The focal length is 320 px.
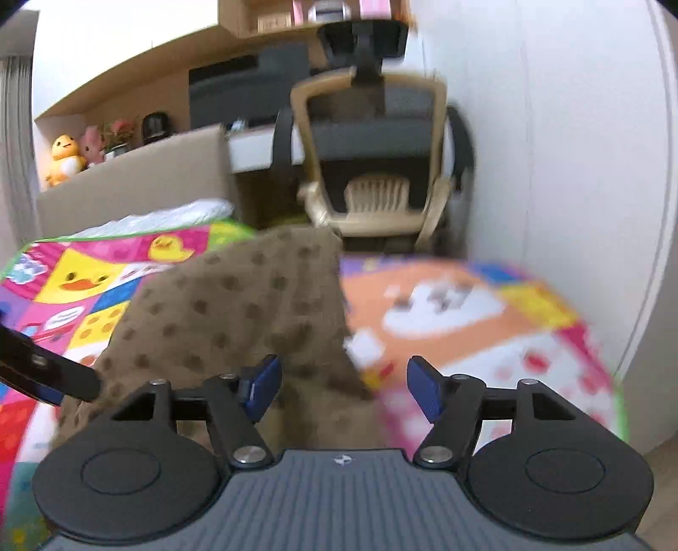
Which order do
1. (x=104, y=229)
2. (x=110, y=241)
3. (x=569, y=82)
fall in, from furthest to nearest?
(x=104, y=229), (x=110, y=241), (x=569, y=82)

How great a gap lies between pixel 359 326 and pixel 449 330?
0.306 ft

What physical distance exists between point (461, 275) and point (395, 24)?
2.401 ft

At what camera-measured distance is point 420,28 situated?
3.345 feet

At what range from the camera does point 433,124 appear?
801 mm

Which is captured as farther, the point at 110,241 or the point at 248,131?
the point at 248,131

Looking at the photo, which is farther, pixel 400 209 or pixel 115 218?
pixel 115 218

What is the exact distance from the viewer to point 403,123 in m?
0.81

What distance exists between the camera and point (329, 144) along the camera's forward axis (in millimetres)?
881

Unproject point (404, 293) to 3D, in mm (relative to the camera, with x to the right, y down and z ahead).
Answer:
(75, 6, 377)

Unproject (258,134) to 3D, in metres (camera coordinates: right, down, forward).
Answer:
(-0.357, -0.652, 1.182)

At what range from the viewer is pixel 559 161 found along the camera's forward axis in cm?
41.2

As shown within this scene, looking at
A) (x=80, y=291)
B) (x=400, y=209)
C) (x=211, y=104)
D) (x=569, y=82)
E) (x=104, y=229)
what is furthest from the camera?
(x=211, y=104)

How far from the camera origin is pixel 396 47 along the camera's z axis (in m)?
0.68

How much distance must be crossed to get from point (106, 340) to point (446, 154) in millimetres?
976

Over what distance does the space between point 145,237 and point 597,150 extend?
0.99m

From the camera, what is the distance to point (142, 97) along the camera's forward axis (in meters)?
1.40

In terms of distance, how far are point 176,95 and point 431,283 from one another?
189.5cm

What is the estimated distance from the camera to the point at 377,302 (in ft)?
1.20

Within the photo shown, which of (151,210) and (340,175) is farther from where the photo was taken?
(151,210)

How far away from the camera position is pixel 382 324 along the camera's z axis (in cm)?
32.7

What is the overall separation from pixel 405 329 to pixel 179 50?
5.772 feet

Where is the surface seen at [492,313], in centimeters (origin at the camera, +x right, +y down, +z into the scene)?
(17.1, 2.8, 33.1)
